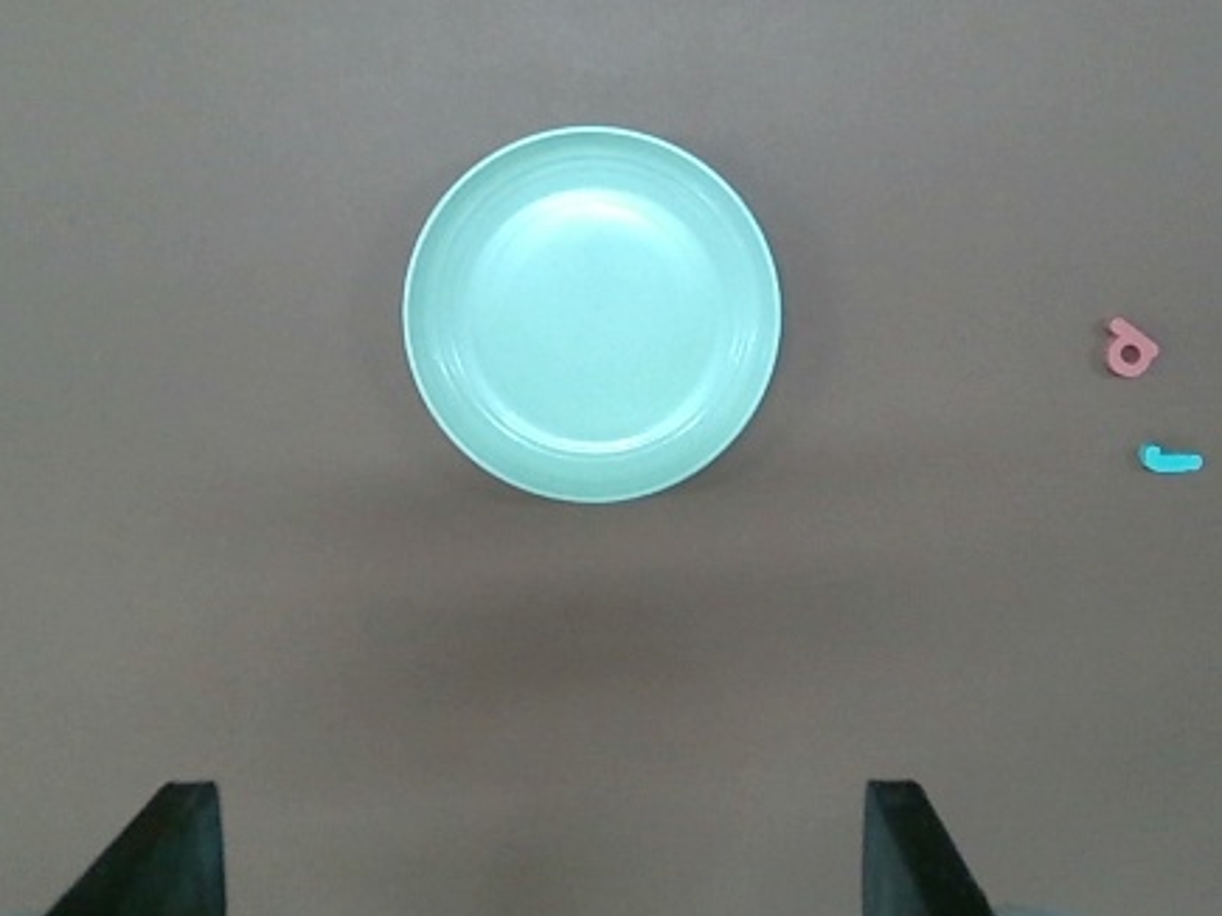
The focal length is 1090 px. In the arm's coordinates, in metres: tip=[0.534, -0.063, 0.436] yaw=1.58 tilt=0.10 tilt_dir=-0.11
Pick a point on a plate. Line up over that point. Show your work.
Plate: pixel (591, 310)
Where the gripper would land: (605, 360)
Gap right in the image ≈ -0.008 m
Gap up in the image ≈ 0.027 m
Image right, in the arm's axes = (cos(yaw), sin(yaw)) = (cos(1.58), sin(1.58)) = (-0.009, 1.000)
Image up, in the arm's axes = (-sin(yaw), cos(yaw)) = (-1.000, -0.009)
Move = gap right * image right + gap up * image up = -0.008 * (-0.009, 1.000) + 0.027 * (-1.000, -0.009) = (-0.027, -0.008) m
Target = tip + move = (0.534, -0.063) + (-0.027, -0.008) = (0.507, -0.071) m
Length of the move = sqrt((-0.027)^2 + (-0.008)^2) = 0.028 m
Lined up before the move (within 0.02 m)? 0.028 >= 0.02, so no
